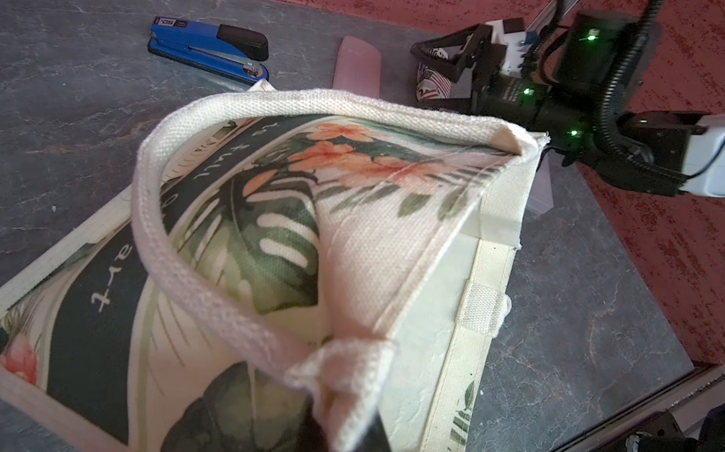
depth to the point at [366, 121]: 17.2 cm
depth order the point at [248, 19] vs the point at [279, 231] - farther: The point at [248, 19]
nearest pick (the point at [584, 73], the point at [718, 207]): The point at [584, 73]
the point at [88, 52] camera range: 37.9 cm
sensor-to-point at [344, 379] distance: 7.4 cm
